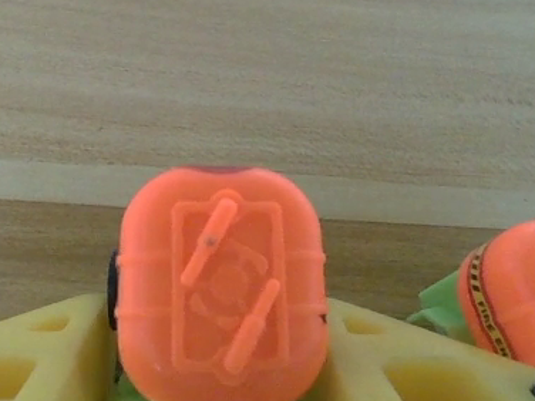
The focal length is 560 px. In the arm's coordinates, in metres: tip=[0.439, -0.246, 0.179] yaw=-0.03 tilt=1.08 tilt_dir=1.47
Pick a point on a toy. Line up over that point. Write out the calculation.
Toy: at (221, 289)
Where the gripper would land: (207, 326)
Error right in the image ≈ -0.002 m
Error up in the image ≈ -0.003 m
Image right, in the arm's axes = (cos(yaw), sin(yaw)) = (cos(-0.03), sin(-0.03)) = (1.000, -0.030)
Image up, in the arm's axes = (-sin(yaw), cos(yaw)) = (0.030, 1.000)
Move = error right * image right + error up * image up = -0.002 * (1.000, -0.030) + (-0.003) * (0.030, 1.000) = (-0.002, -0.003) m
Goal = tip + move = (0.439, -0.246) + (-0.002, -0.003) = (0.437, -0.249) m
Distance to move = sqrt((-0.002)^2 + (-0.003)^2) = 0.004 m
Already lined up (within 0.02 m)? 0.004 < 0.02, so yes
